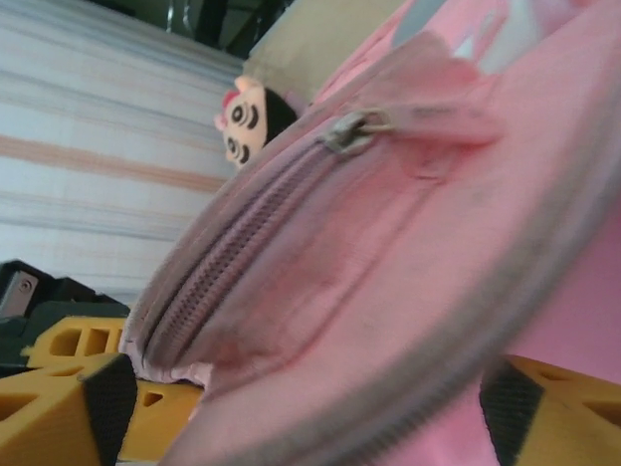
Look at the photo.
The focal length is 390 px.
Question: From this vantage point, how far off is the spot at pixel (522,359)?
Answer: Roughly 3.4 inches from the viewpoint.

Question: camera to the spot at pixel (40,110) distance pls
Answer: About 24.9 inches.

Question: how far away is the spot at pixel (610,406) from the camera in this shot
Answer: 2.8 inches.

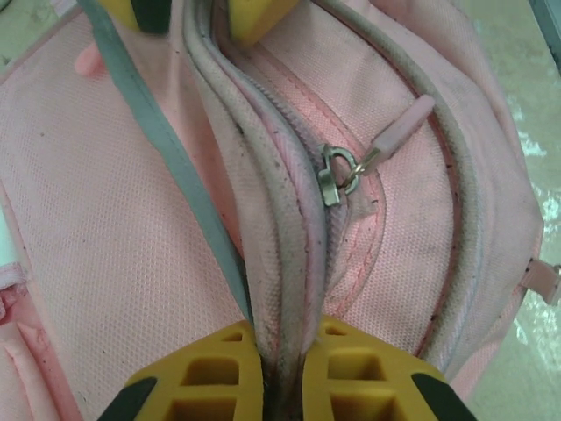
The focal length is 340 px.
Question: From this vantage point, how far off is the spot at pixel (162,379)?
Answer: Roughly 2.5 inches from the viewpoint.

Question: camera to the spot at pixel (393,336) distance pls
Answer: About 3.8 inches.

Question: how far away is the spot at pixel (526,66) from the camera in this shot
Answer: 8.1 inches.

